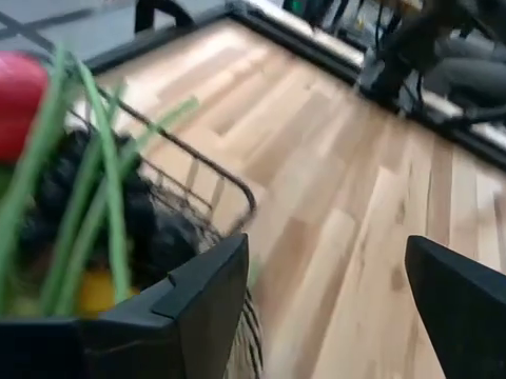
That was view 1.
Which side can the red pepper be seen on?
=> Left.
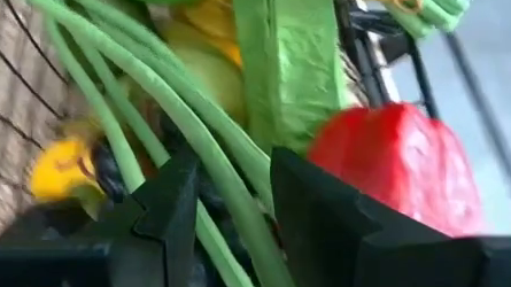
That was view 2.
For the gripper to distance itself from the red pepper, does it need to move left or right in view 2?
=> Left.
